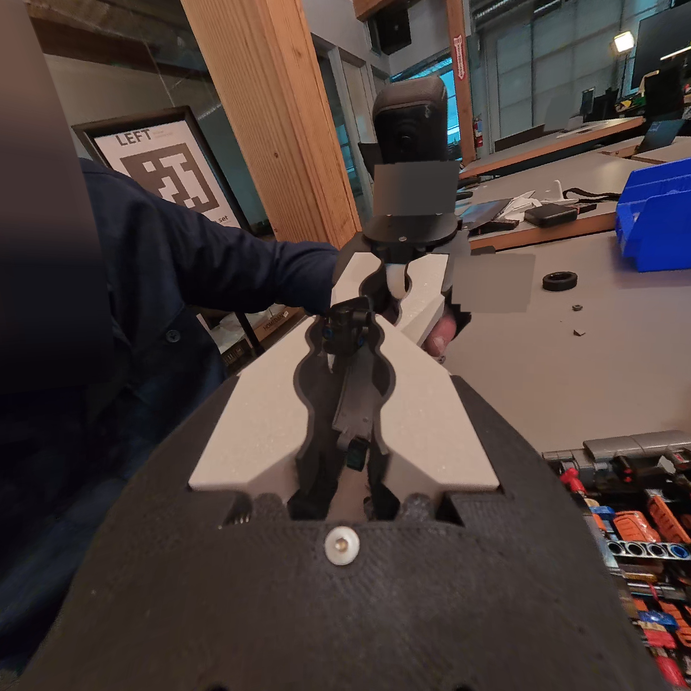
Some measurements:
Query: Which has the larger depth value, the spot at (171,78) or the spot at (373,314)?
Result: spot at (171,78)
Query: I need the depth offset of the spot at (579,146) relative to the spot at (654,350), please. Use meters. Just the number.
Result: 1.154
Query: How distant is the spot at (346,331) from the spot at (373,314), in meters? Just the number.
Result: 0.016
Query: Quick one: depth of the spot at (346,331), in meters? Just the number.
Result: 0.138
